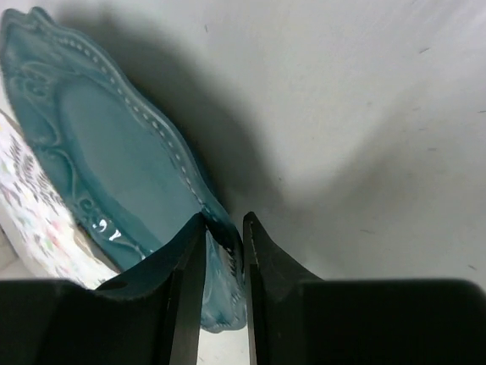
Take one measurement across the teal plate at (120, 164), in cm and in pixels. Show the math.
Physical size ≈ 19.9 cm
Opposite edges: (17, 11), (229, 328)
Size in the image = √((229 − 17)² + (328 − 11)²) = 381 px
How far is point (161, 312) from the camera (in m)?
0.05
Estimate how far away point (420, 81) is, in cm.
9.7
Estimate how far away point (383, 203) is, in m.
0.13
